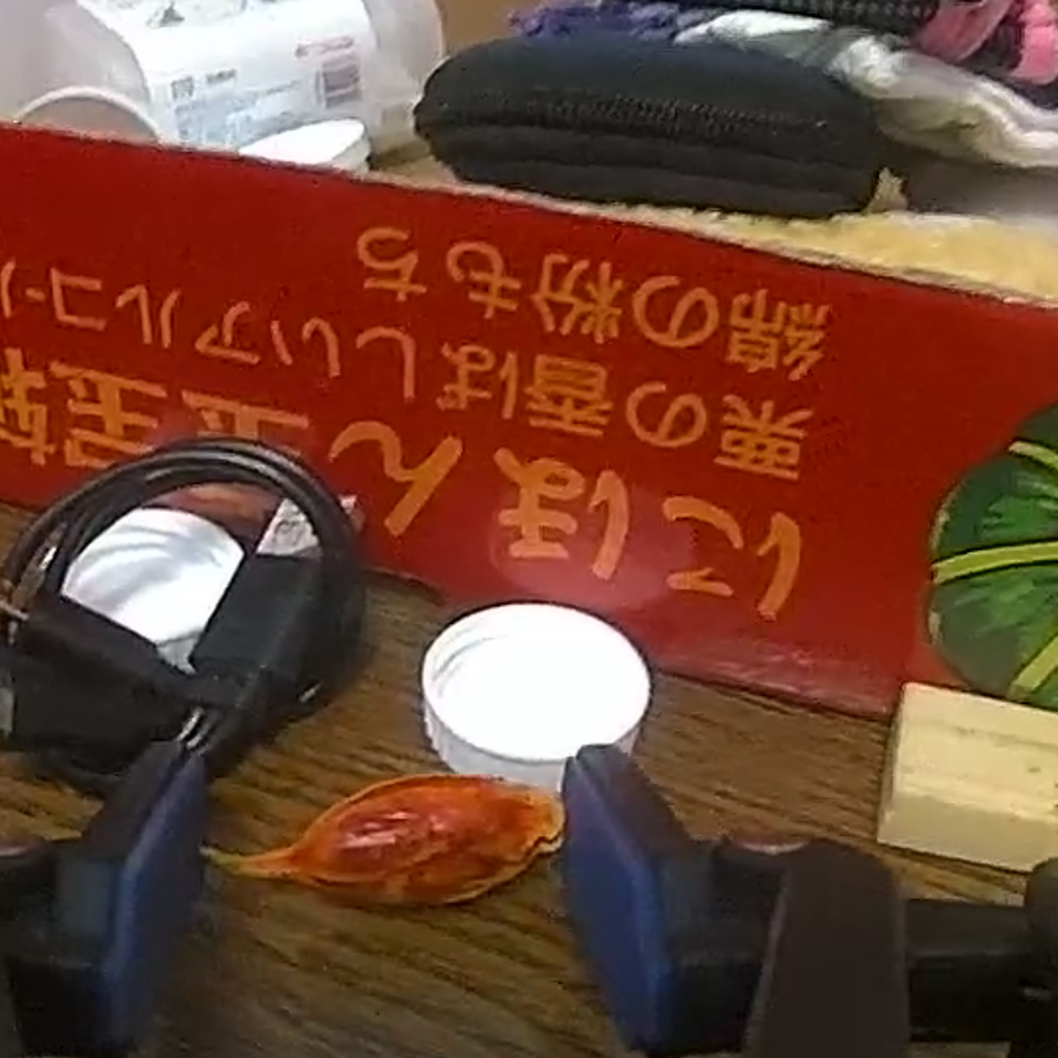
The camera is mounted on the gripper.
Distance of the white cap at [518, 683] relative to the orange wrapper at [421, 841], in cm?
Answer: 2.9 cm
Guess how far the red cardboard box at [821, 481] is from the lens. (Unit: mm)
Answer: 175 mm
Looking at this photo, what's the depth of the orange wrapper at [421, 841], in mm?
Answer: 169 mm
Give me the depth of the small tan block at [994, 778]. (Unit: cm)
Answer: 17.1 cm
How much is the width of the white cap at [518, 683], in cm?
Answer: 3.0 cm
